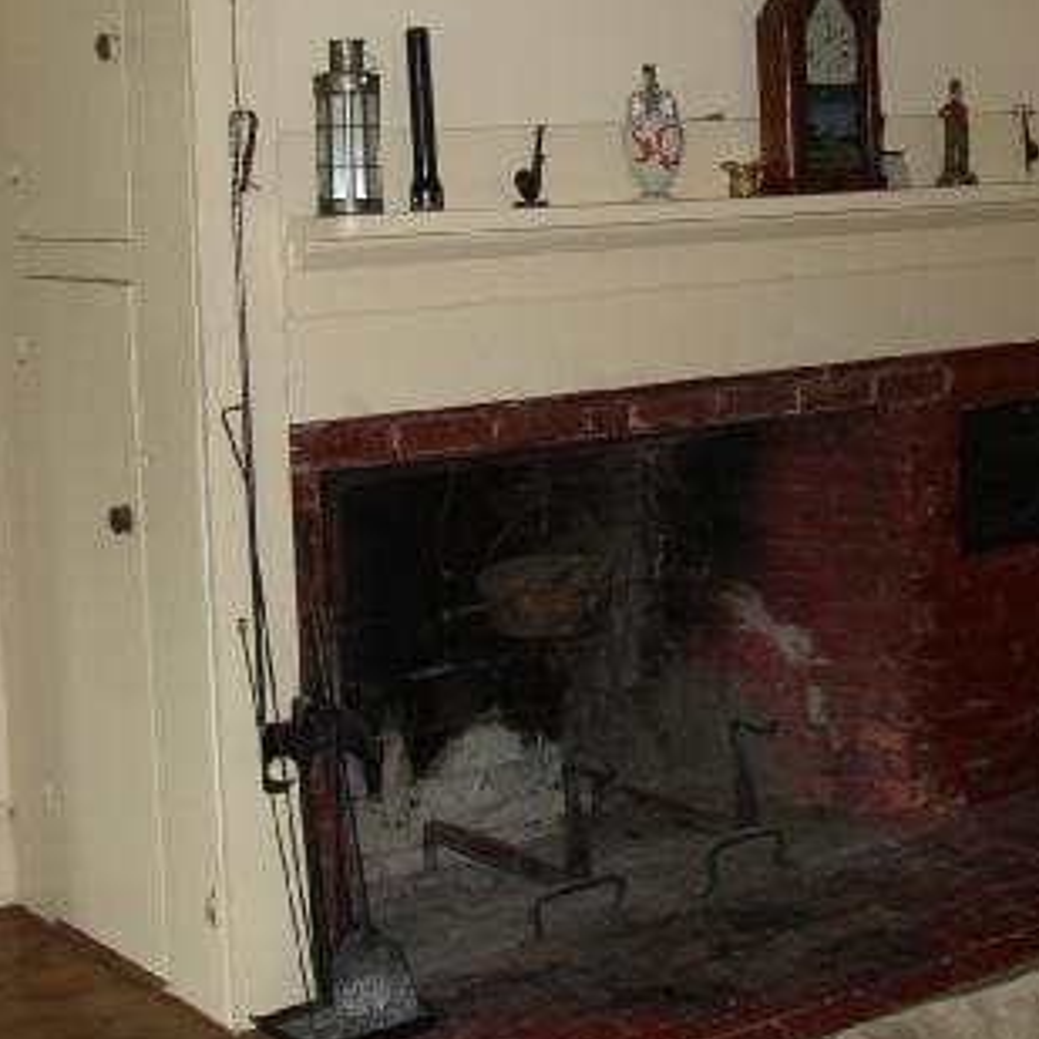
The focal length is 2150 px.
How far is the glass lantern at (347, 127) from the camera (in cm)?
374.8
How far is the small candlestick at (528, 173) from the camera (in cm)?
400.4
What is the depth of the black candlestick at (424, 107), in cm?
384.2
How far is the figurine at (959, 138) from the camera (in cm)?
469.9
